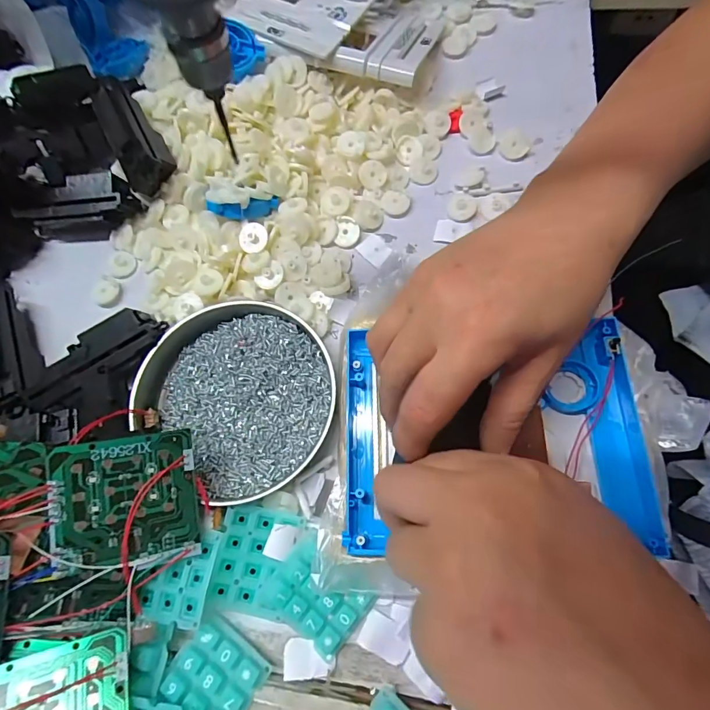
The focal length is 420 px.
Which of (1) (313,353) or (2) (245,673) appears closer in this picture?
(2) (245,673)

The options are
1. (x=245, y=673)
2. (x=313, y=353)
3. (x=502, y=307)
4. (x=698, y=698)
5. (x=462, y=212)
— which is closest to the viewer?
(x=698, y=698)

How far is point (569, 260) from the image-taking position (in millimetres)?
175

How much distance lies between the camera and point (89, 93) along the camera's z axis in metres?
0.341

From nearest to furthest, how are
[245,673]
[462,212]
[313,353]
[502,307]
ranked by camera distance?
[502,307] → [245,673] → [313,353] → [462,212]

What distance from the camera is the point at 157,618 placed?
237 millimetres

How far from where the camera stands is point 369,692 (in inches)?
9.41

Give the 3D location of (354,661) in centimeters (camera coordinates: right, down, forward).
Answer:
(0.0, 18.0, 24.6)

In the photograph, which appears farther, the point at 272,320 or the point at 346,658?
the point at 272,320

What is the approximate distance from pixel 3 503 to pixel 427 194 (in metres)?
0.345

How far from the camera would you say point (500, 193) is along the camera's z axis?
1.107 ft

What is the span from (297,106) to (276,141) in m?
0.045

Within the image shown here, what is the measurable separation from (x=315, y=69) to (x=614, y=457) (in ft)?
1.212

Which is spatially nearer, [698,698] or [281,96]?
[698,698]

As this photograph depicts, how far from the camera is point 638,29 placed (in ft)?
1.483

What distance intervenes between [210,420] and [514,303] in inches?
8.57

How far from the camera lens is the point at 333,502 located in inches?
9.76

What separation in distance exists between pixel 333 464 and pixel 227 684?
0.131m

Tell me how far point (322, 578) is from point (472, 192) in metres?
0.299

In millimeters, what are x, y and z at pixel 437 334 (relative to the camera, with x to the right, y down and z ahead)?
(35, -9, 177)

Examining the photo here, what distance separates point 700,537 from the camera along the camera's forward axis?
0.930ft

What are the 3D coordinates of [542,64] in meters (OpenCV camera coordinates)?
(0.172, -0.267, 0.385)

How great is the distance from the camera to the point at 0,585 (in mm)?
206
